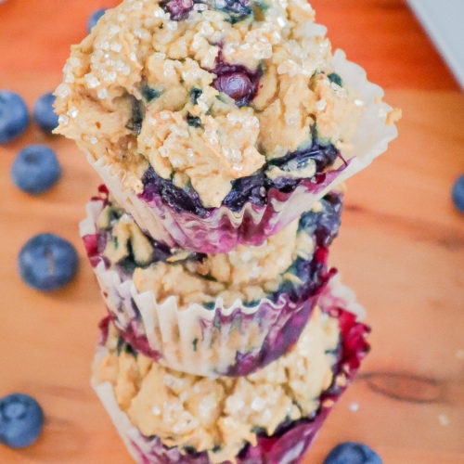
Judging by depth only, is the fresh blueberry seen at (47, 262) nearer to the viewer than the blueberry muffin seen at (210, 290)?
Nope
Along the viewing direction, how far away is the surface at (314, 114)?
18.8 centimetres
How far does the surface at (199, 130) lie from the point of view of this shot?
18.2 centimetres
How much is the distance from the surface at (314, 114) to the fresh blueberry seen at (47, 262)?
14.0 centimetres
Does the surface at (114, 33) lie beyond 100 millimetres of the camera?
Yep
